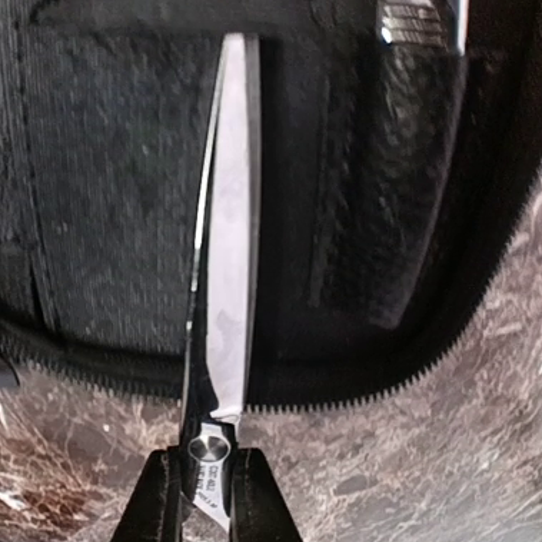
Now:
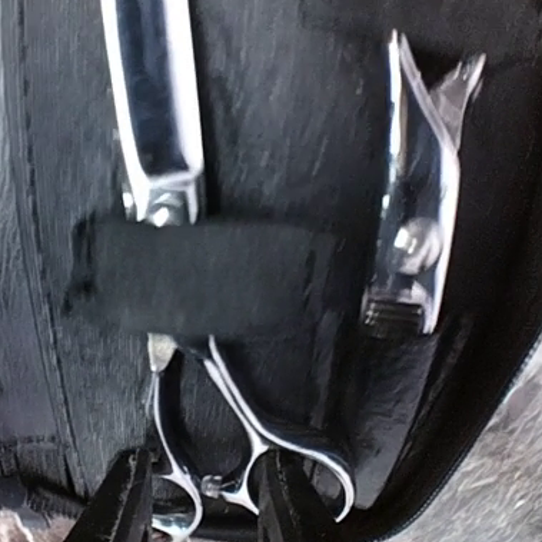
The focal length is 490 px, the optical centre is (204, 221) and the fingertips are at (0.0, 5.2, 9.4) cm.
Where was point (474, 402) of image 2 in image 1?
[506, 188]
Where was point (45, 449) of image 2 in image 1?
[7, 256]
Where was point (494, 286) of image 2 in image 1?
[517, 26]
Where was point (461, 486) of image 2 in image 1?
[486, 330]
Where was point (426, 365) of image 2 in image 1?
[456, 111]
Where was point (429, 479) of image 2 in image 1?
[461, 299]
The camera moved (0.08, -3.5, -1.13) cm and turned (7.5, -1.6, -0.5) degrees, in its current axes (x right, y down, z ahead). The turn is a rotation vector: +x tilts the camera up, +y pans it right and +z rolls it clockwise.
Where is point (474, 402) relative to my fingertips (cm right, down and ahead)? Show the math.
Same point in image 1: (506, 188)
Lens distortion: too large to triangulate
Estimated depth ≈ 8.3 cm
Right of the camera ≈ 5.4 cm
Down from the camera ≈ 3.6 cm
Offset = (right, down, depth) − fingertips = (5.4, 3.6, 8.3) − (0.0, 5.2, 9.4) = (5.4, -1.6, -1.1) cm
Between the fingers? no
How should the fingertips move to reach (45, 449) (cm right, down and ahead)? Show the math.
Same point in image 1: (7, 256)
Lens distortion: too large to triangulate
Estimated depth ≈ 10.2 cm
Right of the camera ≈ -3.7 cm
Down from the camera ≈ 5.3 cm
Offset = (right, down, depth) − fingertips = (-3.7, 5.3, 10.2) − (0.0, 5.2, 9.4) = (-3.7, 0.1, 0.8) cm
Between the fingers? maybe
